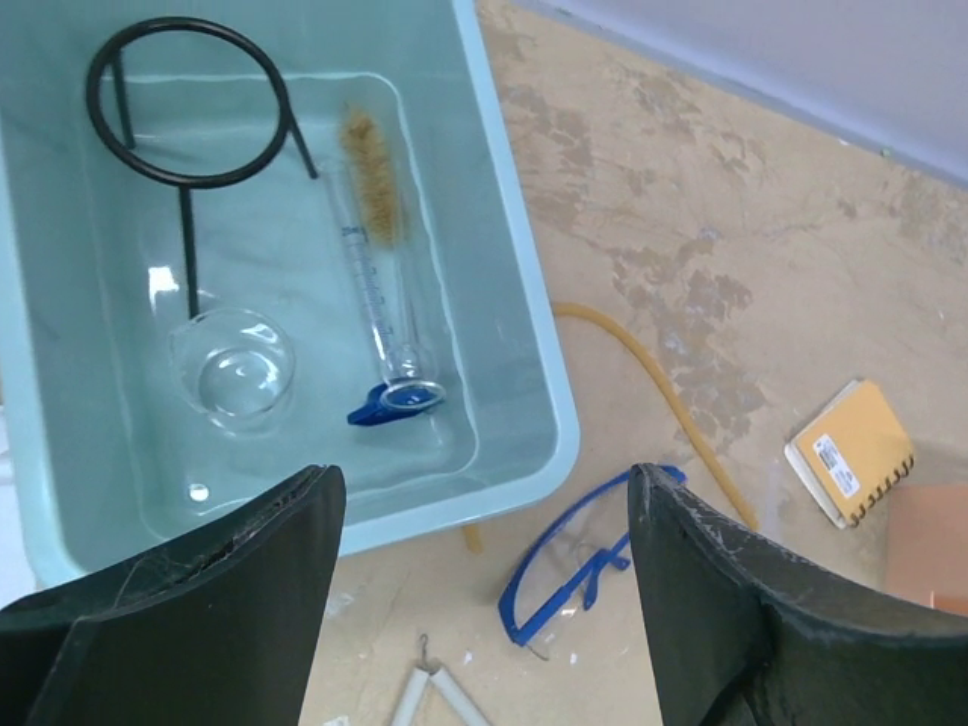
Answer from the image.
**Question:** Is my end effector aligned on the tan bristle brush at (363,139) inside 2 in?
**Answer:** No.

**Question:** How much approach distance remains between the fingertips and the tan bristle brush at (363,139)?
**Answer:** ~0.314 m.

